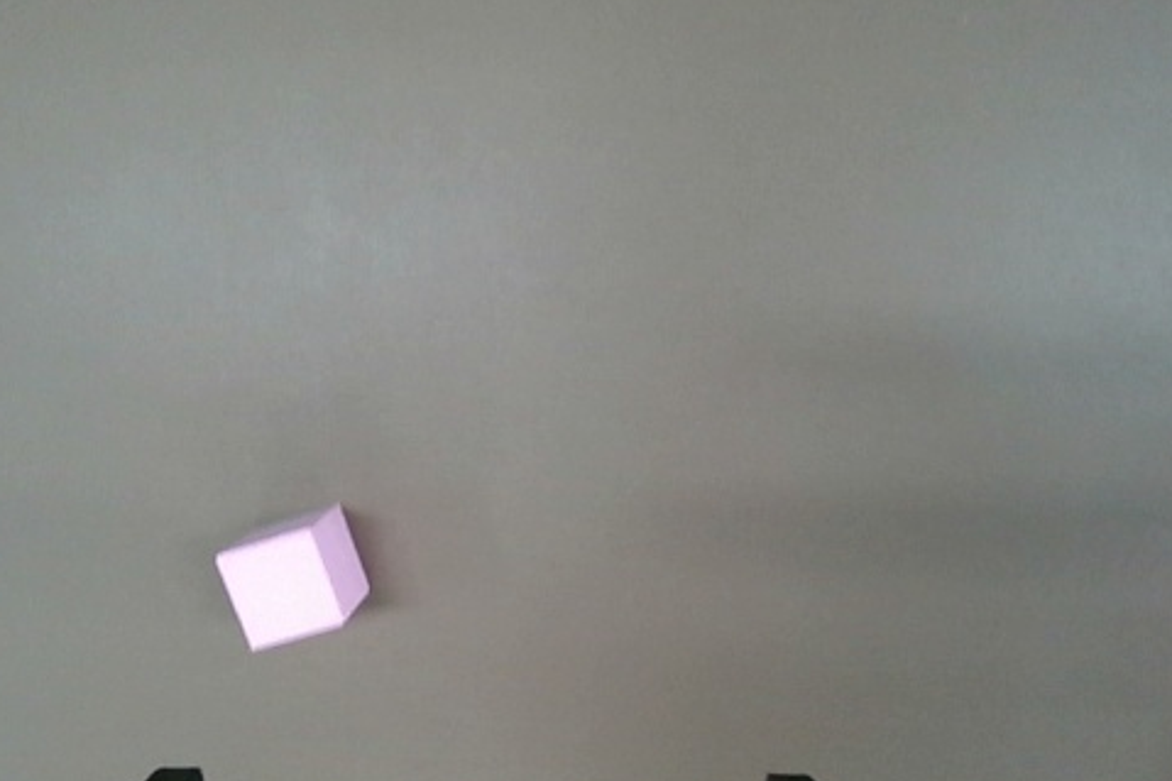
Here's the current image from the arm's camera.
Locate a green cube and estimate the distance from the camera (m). Not in this picture
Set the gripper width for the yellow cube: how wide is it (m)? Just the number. Not found
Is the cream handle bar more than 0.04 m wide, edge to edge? Not found
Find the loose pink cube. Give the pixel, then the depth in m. column 292, row 576, 0.549 m
